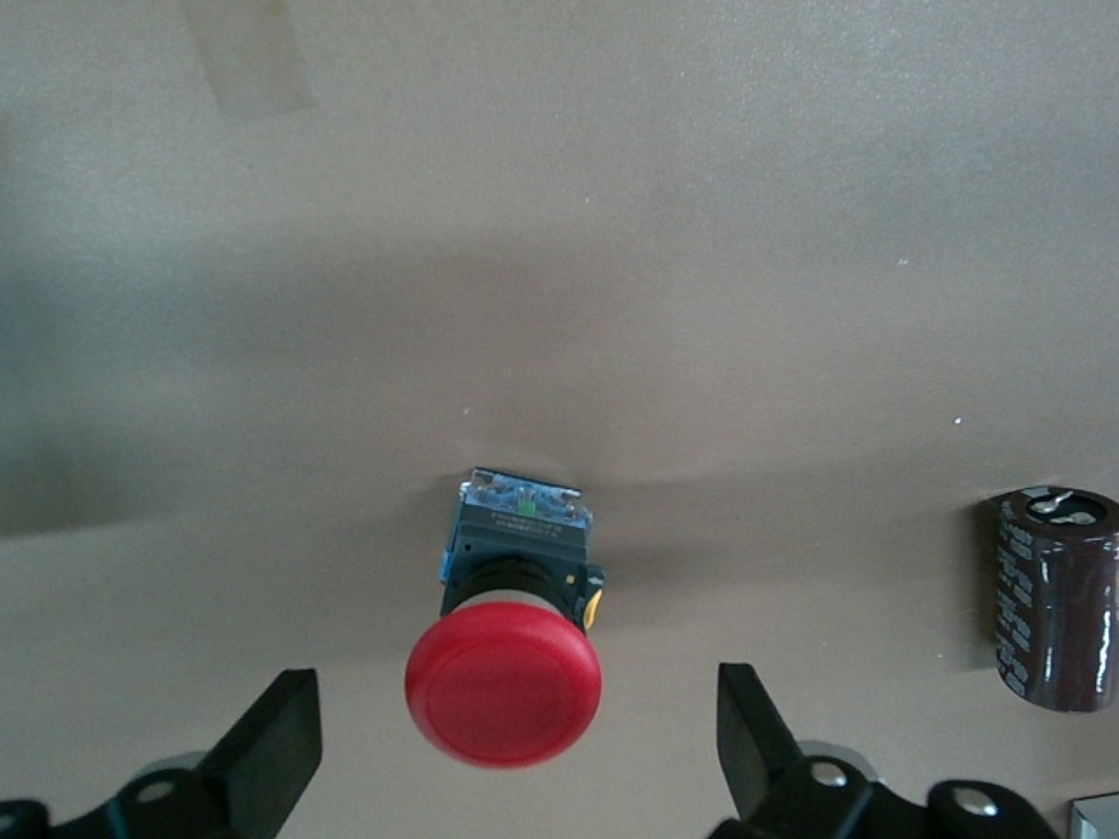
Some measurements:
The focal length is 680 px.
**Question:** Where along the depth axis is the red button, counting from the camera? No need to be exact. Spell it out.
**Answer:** thirteen centimetres

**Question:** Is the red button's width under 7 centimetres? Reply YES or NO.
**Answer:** YES

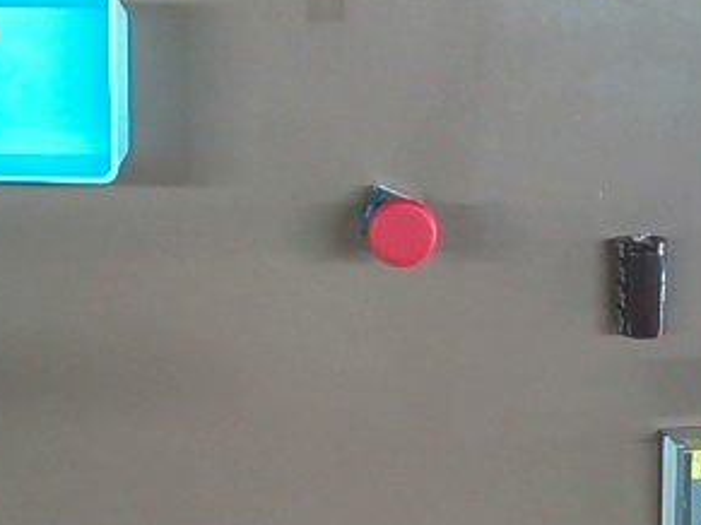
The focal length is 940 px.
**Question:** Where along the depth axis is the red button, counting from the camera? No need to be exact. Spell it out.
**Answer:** fifty-one centimetres

